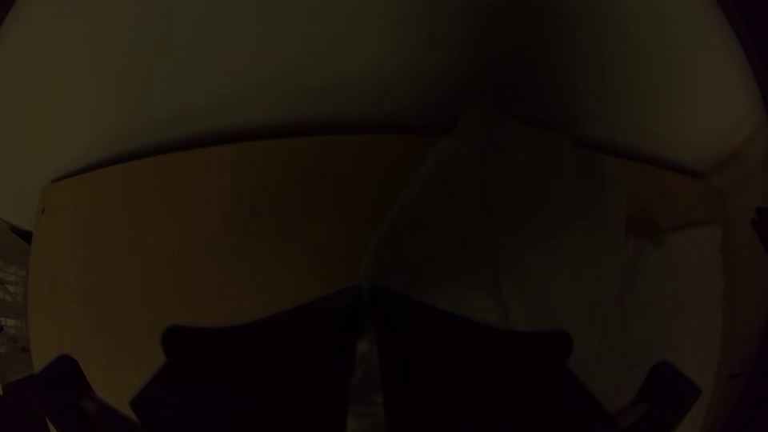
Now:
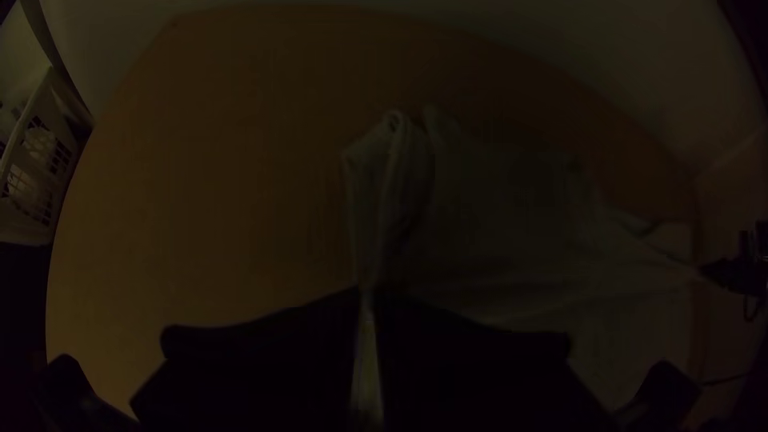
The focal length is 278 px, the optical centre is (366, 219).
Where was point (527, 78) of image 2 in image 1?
[577, 210]
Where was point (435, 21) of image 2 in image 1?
[393, 100]
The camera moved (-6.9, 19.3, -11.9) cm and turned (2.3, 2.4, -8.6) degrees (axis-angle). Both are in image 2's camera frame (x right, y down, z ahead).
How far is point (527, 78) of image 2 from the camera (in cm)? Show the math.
Same point in image 1: (577, 210)
Lens distortion: too large to triangulate
Depth ≈ 26.4 cm
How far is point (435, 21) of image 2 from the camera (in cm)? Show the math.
Same point in image 1: (393, 100)
Lens distortion: too large to triangulate
Depth ≈ 28.3 cm
